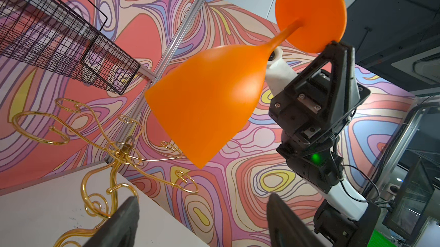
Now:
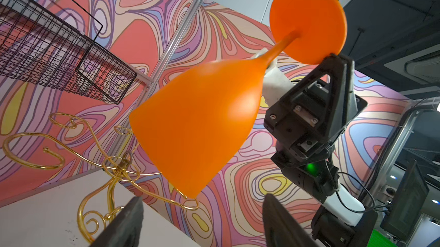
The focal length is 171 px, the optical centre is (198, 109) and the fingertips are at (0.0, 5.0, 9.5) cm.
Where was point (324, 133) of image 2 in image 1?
[326, 119]
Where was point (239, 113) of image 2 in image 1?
[242, 94]
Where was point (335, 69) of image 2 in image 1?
[337, 56]
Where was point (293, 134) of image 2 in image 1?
[297, 121]
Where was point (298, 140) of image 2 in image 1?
[301, 127]
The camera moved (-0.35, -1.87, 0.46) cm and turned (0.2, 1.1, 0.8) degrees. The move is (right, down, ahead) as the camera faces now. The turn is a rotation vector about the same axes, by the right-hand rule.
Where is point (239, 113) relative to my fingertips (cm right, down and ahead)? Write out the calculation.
In image 1: (242, 94)
Lens distortion: small, but non-square pixels can throw off triangulation
Depth by eye ≈ 12.0 cm
Right of the camera = (x - centre x) × depth / focal length = (239 - 198) × 12.0 / 171 = 2.9 cm
Down from the camera = (y - centre y) × depth / focal length = (113 - 109) × 12.0 / 171 = 0.3 cm
Offset = (right, down, depth) - fingertips = (2.9, 0.3, 12.0) - (0.0, 5.0, 9.5) = (2.9, -4.7, 2.5) cm
Between the fingers? no
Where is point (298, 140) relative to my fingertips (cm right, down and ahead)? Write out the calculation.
In image 1: (301, 127)
Lens distortion: small, but non-square pixels can throw off triangulation
Depth by eye ≈ 20.9 cm
Right of the camera ≈ 12.2 cm
Down from the camera ≈ 3.5 cm
Offset = (right, down, depth) - fingertips = (12.2, 3.5, 20.9) - (0.0, 5.0, 9.5) = (12.2, -1.5, 11.4) cm
Between the fingers? no
